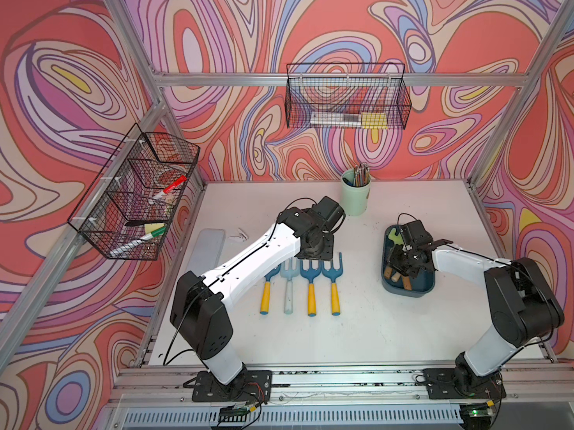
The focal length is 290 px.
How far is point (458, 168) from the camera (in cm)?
122.9
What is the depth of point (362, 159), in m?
1.191
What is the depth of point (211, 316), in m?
0.419
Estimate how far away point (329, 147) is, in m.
1.148
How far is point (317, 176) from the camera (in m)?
1.254
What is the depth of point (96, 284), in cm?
70.8
